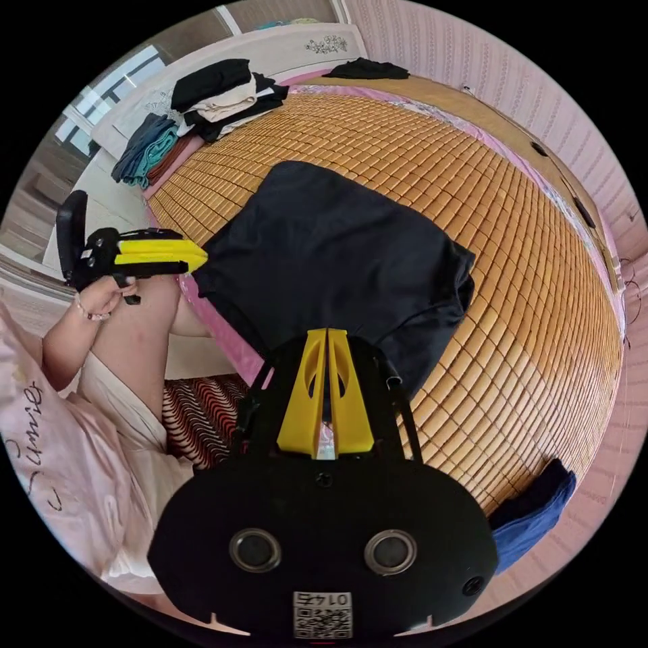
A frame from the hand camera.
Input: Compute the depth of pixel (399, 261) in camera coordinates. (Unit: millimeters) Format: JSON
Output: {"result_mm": 231}
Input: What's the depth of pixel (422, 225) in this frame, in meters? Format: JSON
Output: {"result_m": 0.231}
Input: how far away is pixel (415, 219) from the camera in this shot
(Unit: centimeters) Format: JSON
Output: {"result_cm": 23.2}
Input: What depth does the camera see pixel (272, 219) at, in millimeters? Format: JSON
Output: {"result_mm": 273}
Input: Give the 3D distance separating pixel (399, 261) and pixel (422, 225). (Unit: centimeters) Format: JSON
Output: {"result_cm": 7.6}
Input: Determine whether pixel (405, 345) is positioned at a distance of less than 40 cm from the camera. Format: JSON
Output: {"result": true}
